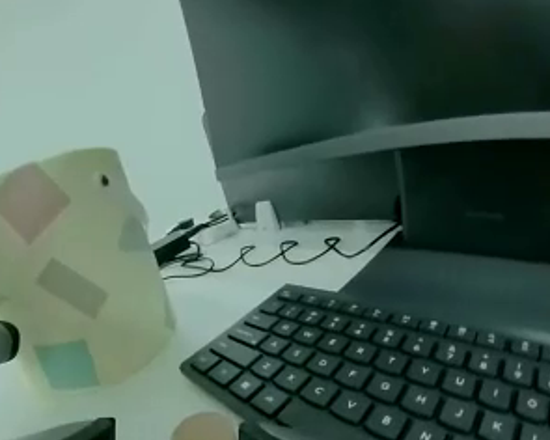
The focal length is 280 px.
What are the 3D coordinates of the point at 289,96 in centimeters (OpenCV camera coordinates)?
(1.7, -11.5, 27.1)

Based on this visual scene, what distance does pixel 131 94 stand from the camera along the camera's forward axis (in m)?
0.636

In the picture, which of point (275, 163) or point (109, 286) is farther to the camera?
point (275, 163)

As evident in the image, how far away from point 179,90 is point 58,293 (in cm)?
70.9

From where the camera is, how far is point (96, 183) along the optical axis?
0.183 meters

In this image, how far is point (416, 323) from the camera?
0.175 meters

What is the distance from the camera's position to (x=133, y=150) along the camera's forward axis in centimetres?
63.5

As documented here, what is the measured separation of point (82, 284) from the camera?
163 mm

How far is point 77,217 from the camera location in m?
0.165

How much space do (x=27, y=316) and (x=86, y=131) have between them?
0.564m

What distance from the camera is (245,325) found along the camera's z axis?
21.1 centimetres

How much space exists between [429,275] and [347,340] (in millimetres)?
127

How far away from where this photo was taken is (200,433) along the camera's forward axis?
98 mm

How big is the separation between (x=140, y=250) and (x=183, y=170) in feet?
1.790

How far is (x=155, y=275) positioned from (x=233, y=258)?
20.5cm

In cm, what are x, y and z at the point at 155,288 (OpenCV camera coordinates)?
(-10.5, 5.9, 23.1)

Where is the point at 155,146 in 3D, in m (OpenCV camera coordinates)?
(-0.288, -0.197, 0.676)

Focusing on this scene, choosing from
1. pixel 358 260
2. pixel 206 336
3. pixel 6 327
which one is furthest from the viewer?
pixel 358 260

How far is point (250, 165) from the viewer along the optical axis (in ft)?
1.053

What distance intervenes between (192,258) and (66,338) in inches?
12.46

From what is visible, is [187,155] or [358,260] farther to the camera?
[187,155]

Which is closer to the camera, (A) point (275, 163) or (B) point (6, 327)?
(B) point (6, 327)

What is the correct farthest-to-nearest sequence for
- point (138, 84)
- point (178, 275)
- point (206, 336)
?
point (138, 84) → point (178, 275) → point (206, 336)
